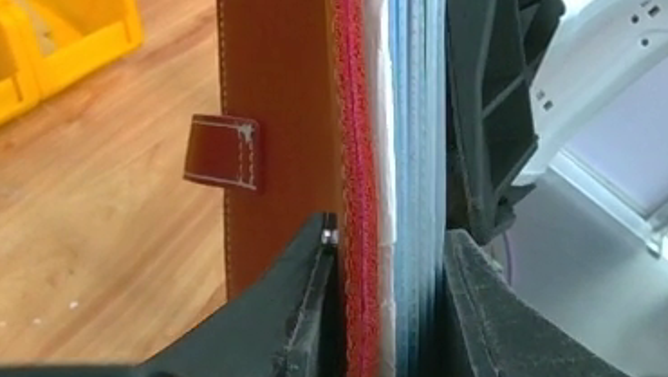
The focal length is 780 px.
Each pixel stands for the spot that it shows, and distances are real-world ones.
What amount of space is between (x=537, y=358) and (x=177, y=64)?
69.1cm

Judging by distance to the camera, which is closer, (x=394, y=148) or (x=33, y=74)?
(x=394, y=148)

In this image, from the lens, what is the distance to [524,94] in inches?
9.86

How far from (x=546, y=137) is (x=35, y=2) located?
461mm

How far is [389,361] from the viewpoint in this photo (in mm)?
111

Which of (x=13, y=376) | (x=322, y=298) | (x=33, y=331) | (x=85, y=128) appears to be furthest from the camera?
(x=85, y=128)

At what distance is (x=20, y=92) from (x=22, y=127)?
40 millimetres

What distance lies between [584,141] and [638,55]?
422 millimetres

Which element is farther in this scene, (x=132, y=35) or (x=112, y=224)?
(x=132, y=35)

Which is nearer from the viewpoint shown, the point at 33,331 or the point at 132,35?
the point at 33,331

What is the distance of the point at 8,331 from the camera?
52.7cm

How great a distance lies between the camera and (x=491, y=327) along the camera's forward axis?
0.305 feet

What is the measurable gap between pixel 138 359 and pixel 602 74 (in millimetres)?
385

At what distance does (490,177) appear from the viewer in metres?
0.220

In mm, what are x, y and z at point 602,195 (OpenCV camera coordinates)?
(332, 9, 942)

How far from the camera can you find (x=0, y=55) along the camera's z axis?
58.6cm

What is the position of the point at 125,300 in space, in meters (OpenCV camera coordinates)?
(-0.147, 0.079, 0.578)

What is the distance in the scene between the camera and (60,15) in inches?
27.71

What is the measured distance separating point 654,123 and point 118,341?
25.64 inches

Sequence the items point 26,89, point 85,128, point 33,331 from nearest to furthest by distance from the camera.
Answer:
1. point 33,331
2. point 26,89
3. point 85,128

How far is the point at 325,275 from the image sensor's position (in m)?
0.115

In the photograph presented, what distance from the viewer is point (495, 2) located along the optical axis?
0.215 meters

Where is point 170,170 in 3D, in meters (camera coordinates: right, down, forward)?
(-0.135, -0.016, 0.666)
